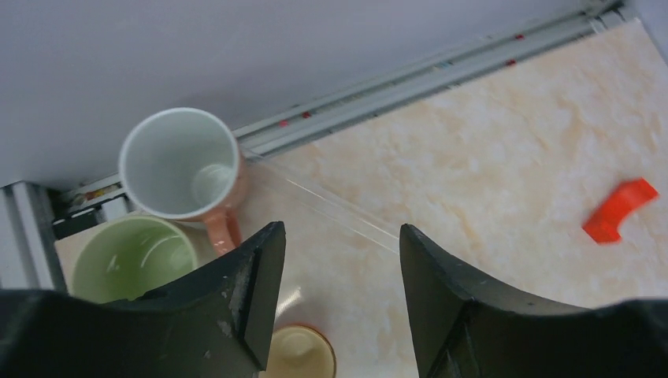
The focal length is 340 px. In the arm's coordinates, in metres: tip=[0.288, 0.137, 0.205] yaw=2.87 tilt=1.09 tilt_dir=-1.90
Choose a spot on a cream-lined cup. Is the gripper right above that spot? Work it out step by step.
Cream-lined cup: pixel (182, 167)
Going straight down, the gripper lands at: (317, 250)
Error right in the image: about -0.125 m
Error up in the image: about 0.073 m
Image right, in the arm's axes = (cos(yaw), sin(yaw)) = (cos(2.87), sin(2.87)) = (-0.963, 0.268)
Image up, in the arm's axes = (-sin(yaw), cos(yaw)) = (-0.268, -0.963)
Move = error right * image right + error up * image up = -0.125 * (-0.963, 0.268) + 0.073 * (-0.268, -0.963) = (0.101, -0.104) m
New position = tip + move = (0.288, 0.137) + (0.101, -0.104) = (0.389, 0.033) m
Length of the move = sqrt(0.101^2 + (-0.104)^2) = 0.145 m
Lined up (within 0.02 m)? 0.145 >= 0.02, so no
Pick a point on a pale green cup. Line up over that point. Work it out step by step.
Pale green cup: pixel (145, 251)
Going straight down, the gripper lands at: (317, 250)
Error right in the image: about -0.157 m
Error up in the image: about -0.002 m
Image right, in the arm's axes = (cos(yaw), sin(yaw)) = (cos(2.87), sin(2.87)) = (-0.963, 0.268)
Image up, in the arm's axes = (-sin(yaw), cos(yaw)) = (-0.268, -0.963)
Move = error right * image right + error up * image up = -0.157 * (-0.963, 0.268) + (-0.002) * (-0.268, -0.963) = (0.152, -0.040) m
New position = tip + move = (0.288, 0.137) + (0.152, -0.040) = (0.440, 0.097) m
Length of the move = sqrt(0.152^2 + (-0.040)^2) = 0.157 m
Lined up before the move (within 0.02 m)? 0.157 >= 0.02, so no
